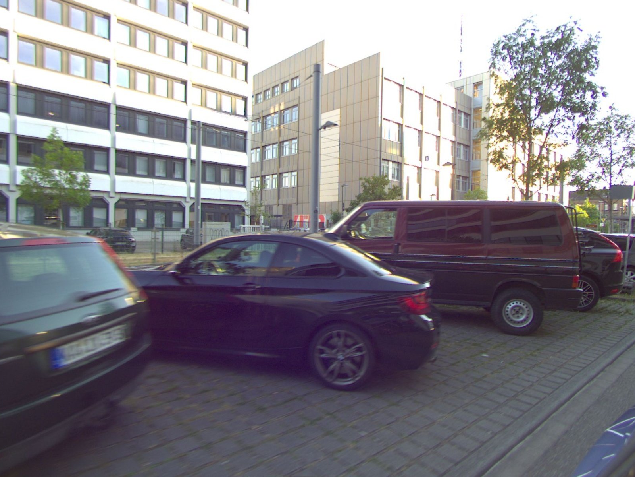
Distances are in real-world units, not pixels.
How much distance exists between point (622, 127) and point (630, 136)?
61cm

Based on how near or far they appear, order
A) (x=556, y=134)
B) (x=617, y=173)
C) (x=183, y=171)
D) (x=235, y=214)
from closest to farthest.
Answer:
(x=556, y=134), (x=617, y=173), (x=183, y=171), (x=235, y=214)

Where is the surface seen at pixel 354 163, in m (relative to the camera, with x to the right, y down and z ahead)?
(4.53, -8.85, 48.64)

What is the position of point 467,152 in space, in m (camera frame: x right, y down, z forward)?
(22.88, -12.66, 61.05)

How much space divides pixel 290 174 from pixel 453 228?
5321cm

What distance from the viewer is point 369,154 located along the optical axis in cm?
4693

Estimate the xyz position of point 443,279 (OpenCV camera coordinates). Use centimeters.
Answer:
(193, 60, 617)

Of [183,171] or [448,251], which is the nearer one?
[448,251]

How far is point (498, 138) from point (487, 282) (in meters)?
5.62

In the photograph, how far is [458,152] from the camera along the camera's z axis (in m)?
58.1

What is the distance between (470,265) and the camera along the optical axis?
605cm

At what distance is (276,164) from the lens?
60465mm

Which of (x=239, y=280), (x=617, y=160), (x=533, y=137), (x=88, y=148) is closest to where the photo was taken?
(x=239, y=280)

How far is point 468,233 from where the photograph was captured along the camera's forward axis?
6336 millimetres

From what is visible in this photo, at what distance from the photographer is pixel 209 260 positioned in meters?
4.33

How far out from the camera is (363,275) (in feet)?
12.5

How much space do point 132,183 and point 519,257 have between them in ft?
97.2

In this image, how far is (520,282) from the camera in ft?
20.3

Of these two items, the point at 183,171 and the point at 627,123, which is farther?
the point at 183,171

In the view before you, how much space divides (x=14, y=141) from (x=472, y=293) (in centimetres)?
2959

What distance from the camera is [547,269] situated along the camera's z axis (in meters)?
5.89

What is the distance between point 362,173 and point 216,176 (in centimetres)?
1936
